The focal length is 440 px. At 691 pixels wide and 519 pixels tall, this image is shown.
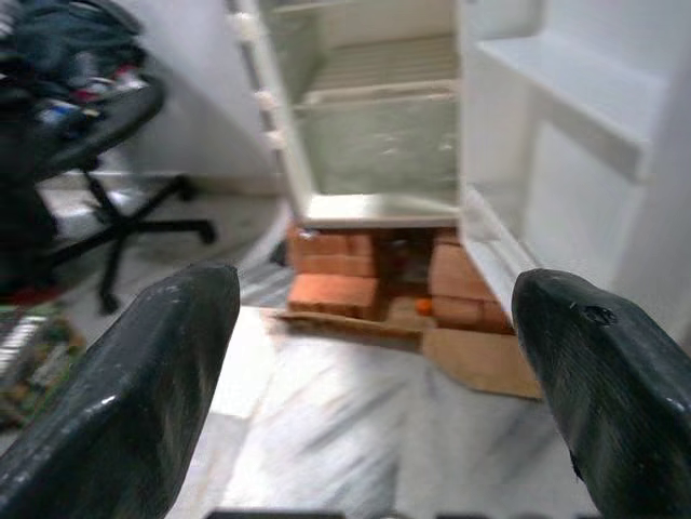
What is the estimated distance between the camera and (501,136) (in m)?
0.61

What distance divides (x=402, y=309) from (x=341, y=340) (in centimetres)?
15.6

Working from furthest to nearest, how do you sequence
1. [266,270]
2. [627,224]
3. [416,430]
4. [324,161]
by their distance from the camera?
1. [266,270]
2. [324,161]
3. [416,430]
4. [627,224]

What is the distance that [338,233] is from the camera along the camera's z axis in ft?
3.23

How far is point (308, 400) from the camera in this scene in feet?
2.95

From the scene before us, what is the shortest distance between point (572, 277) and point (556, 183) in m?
0.53

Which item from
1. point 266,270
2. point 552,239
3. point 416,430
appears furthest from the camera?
point 266,270

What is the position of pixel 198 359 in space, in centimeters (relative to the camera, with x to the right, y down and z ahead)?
(-2.6, 1.7, 7.5)

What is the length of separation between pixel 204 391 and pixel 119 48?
123.8 cm

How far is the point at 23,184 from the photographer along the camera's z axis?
0.92 m

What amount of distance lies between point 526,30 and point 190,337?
1.887ft

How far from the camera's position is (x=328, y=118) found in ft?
2.88

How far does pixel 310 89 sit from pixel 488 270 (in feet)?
1.62

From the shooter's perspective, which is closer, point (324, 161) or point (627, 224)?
point (627, 224)

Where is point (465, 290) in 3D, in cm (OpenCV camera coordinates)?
(23.0, 5.8, 85.2)

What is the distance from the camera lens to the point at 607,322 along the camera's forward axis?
6.9cm

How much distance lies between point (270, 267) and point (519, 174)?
756 mm

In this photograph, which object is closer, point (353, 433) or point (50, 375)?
point (353, 433)

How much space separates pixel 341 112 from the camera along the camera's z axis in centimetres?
86.7

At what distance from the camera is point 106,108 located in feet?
3.40

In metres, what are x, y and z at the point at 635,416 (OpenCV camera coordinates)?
(0.040, 0.022, 0.061)

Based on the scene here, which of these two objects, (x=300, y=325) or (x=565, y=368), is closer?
(x=565, y=368)

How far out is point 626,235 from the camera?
36.1cm
